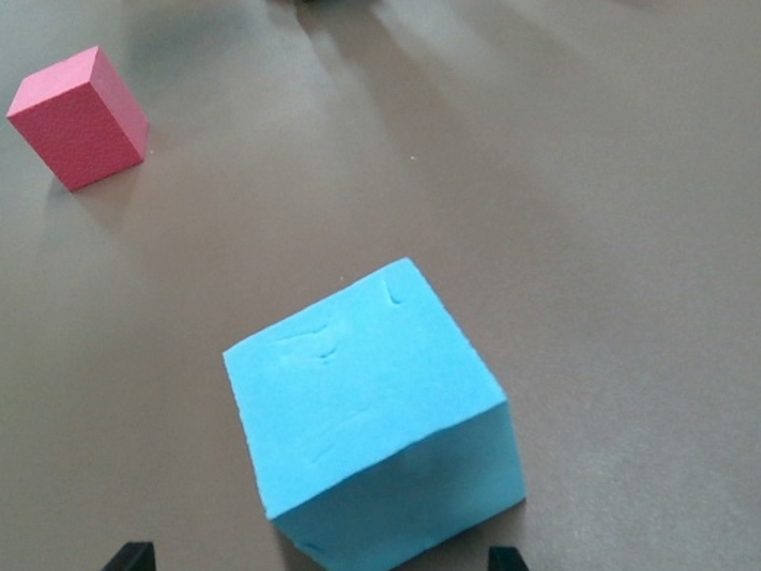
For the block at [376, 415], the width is 6.2cm.
